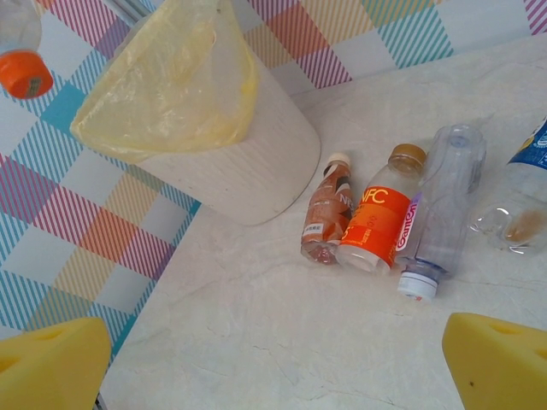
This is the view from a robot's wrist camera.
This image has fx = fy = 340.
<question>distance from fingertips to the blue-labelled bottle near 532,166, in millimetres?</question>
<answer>279</answer>
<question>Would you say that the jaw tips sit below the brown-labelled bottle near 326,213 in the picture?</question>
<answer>yes</answer>
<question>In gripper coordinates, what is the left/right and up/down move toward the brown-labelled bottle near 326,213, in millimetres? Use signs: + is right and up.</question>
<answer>(65, -110)</answer>
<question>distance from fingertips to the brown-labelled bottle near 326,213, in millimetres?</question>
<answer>310</answer>
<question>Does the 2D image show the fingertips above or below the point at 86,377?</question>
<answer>above</answer>
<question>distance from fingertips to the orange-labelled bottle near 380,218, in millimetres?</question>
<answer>272</answer>
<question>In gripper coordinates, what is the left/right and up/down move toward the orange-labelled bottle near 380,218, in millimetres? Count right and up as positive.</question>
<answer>(110, -89)</answer>
